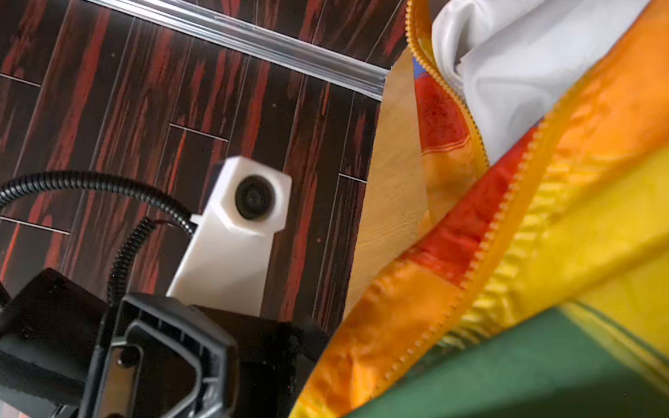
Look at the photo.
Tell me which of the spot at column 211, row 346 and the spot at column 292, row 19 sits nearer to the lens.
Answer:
the spot at column 211, row 346
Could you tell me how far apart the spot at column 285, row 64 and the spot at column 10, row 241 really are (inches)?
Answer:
23.0 inches
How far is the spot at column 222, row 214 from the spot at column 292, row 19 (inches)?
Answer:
25.0 inches
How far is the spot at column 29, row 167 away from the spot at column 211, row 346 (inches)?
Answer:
28.6 inches
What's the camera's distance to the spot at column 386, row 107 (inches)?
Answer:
28.3 inches
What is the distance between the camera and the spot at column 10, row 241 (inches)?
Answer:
24.0 inches
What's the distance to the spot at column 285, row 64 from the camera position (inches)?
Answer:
31.4 inches
